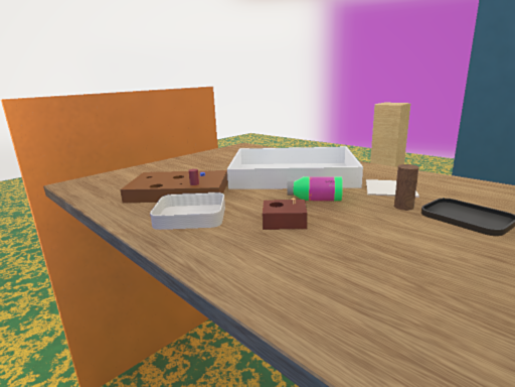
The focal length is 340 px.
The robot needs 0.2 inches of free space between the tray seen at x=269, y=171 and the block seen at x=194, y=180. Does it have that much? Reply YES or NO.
YES
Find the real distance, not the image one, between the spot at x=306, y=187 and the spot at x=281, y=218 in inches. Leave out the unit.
5.2
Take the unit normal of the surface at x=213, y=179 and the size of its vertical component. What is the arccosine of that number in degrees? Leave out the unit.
0
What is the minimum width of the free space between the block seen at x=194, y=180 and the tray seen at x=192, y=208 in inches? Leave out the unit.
0.9
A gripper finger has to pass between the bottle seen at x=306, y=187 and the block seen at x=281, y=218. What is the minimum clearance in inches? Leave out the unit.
2.1
